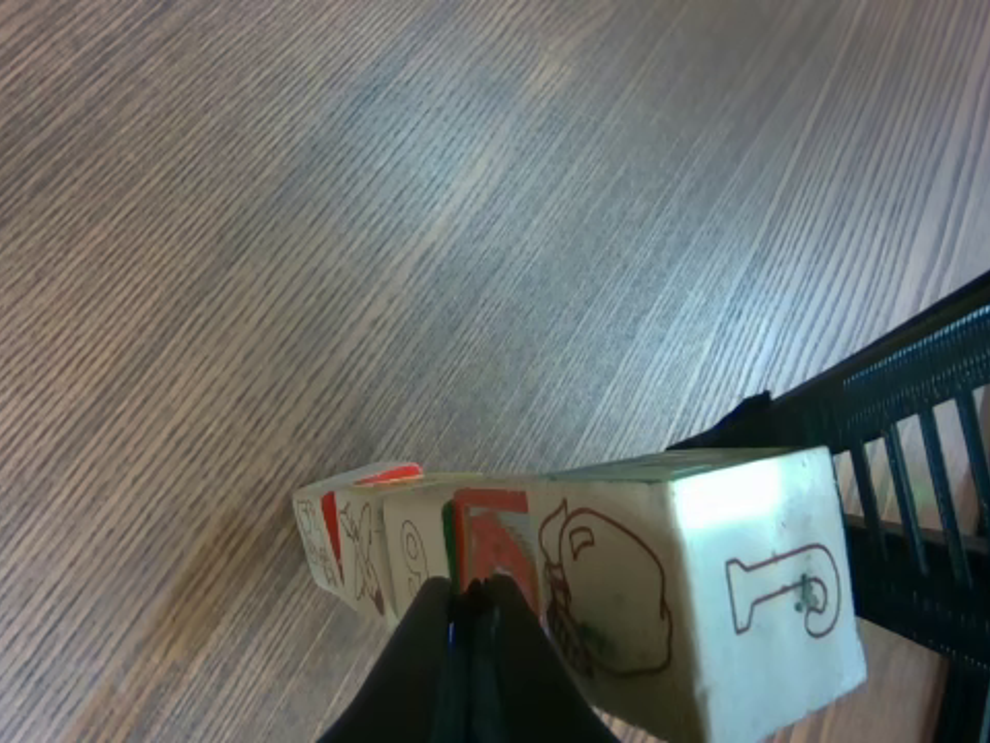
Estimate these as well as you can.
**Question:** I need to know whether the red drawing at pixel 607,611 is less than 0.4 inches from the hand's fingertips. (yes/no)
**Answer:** No

